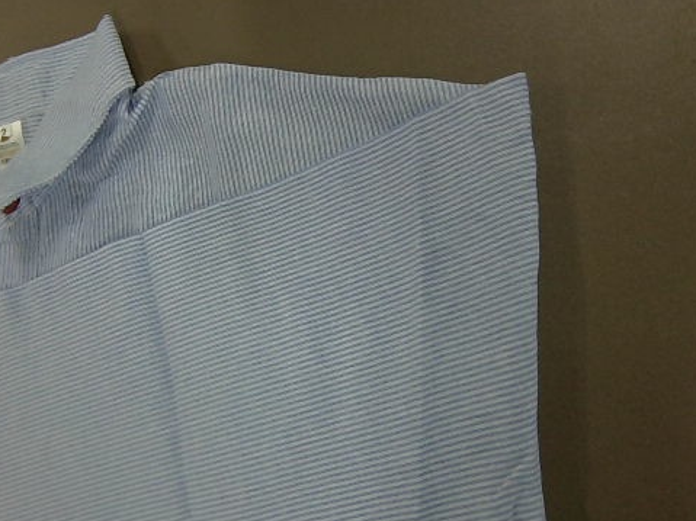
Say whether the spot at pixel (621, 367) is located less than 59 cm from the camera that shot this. yep
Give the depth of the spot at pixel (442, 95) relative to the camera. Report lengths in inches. 11.4 in
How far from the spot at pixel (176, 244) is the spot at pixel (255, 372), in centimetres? 7.4 cm
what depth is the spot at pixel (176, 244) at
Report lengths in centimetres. 32.5 cm
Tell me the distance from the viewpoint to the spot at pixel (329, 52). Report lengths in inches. 12.2 in
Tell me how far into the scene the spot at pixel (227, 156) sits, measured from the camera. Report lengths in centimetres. 31.8 cm
